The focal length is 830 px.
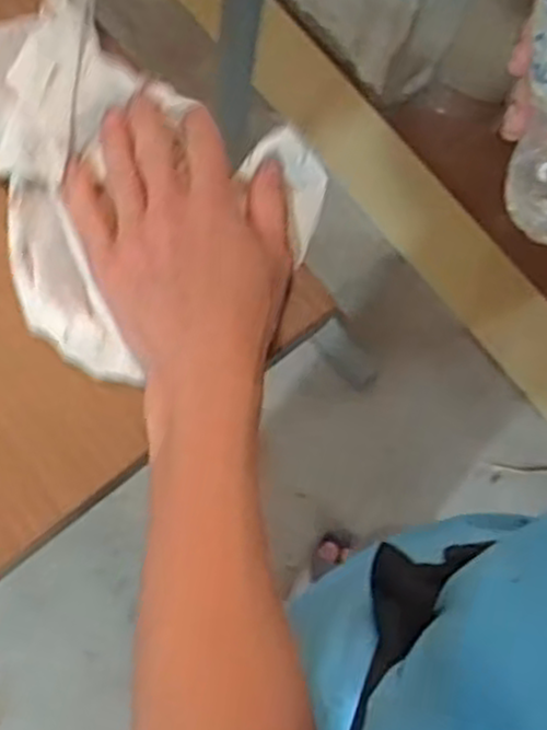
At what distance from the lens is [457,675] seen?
36.5 centimetres

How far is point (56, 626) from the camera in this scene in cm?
132.6

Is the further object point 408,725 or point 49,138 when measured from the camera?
point 49,138

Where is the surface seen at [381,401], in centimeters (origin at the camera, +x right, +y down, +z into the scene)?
(19.3, 6.2, 149.1)

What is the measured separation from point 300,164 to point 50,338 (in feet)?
0.527

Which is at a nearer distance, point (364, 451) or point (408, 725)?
point (408, 725)

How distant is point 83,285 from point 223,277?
0.074m

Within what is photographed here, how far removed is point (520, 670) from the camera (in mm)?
326

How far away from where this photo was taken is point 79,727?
132.8cm

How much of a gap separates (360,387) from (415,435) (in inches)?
5.25

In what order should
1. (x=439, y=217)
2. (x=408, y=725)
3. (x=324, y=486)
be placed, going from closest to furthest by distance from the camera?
(x=408, y=725), (x=324, y=486), (x=439, y=217)

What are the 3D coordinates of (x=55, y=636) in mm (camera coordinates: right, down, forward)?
(-338, 417, 1327)

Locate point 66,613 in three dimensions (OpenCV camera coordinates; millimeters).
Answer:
(-321, 381, 1321)

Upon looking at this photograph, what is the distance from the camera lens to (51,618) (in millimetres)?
1324

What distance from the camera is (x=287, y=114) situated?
1689 mm

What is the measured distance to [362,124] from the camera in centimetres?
163.5

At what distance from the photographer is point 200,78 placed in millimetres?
1736

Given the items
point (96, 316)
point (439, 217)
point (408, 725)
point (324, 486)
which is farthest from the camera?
point (439, 217)

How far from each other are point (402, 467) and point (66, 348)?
1.138 metres

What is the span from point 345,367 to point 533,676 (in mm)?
1165

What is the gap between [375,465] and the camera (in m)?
1.478

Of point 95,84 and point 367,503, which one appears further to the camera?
point 367,503

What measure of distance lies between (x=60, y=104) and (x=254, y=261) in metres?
0.136
